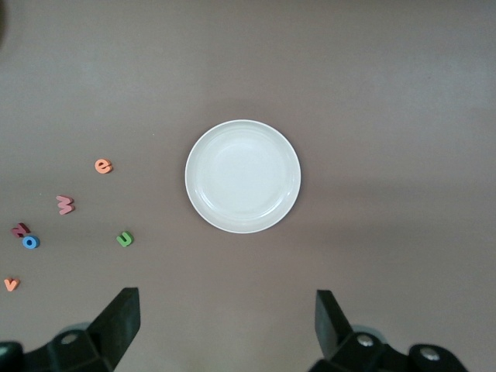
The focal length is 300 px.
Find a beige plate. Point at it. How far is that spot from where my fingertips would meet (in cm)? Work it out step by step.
Where the fingertips would meet: pixel (230, 296), depth ≈ 16.4 cm
Beige plate: pixel (242, 175), depth ≈ 53.4 cm
Ahead = object depth − fingertip depth = 53.4 − 16.4 = 37.0 cm
Right of the fingertips ≈ -0.2 cm
Down from the fingertips ≈ -8.0 cm
Straight-line distance = √(ahead² + right² + down²) = √(37.0² + (-0.2)² + (-8.0)²) = 37.9 cm
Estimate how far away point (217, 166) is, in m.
0.530
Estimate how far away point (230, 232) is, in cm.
54.1
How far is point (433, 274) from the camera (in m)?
0.572
